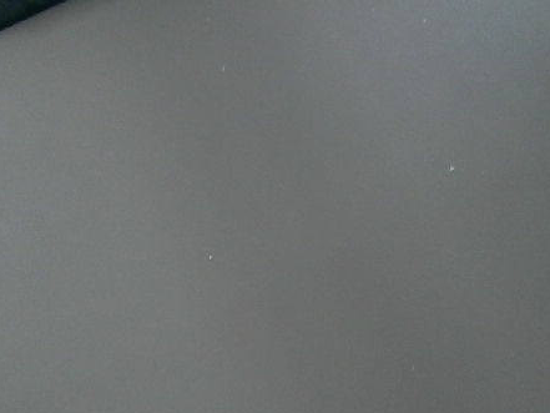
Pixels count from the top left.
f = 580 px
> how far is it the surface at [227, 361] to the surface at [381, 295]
My estimate is 5.2 inches.
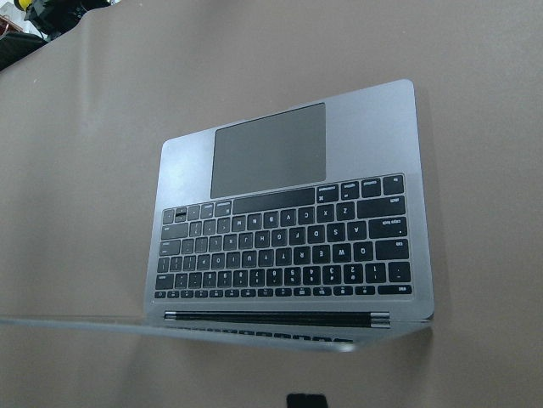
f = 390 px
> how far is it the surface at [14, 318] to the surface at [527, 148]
My estimate is 25.5 inches.
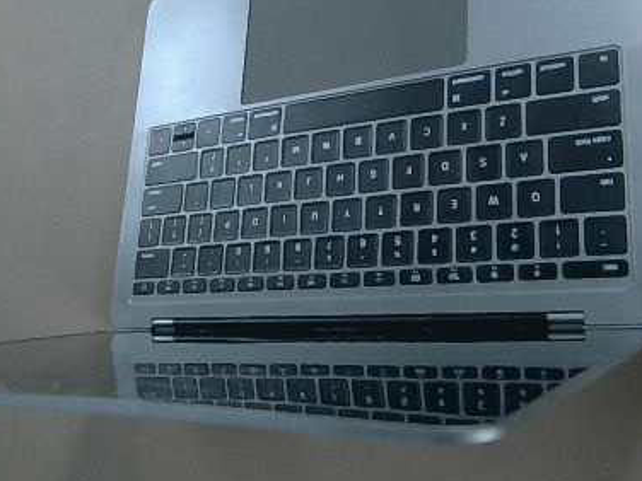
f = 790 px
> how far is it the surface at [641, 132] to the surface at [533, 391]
My estimate is 7.3 inches.
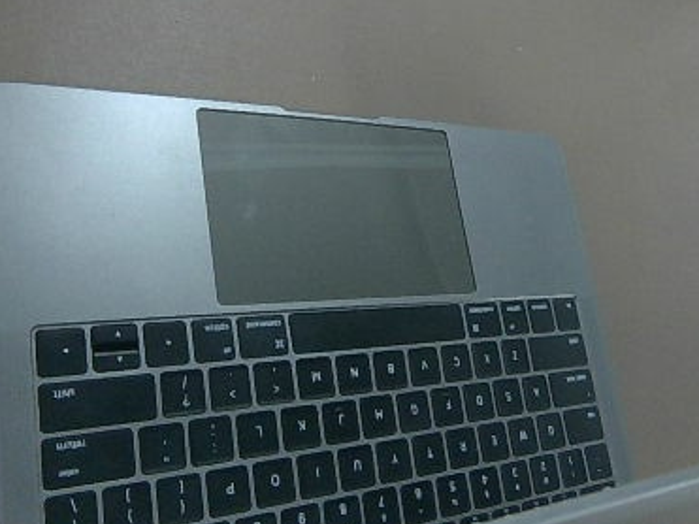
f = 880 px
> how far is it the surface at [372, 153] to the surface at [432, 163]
My estimate is 1.4 inches.
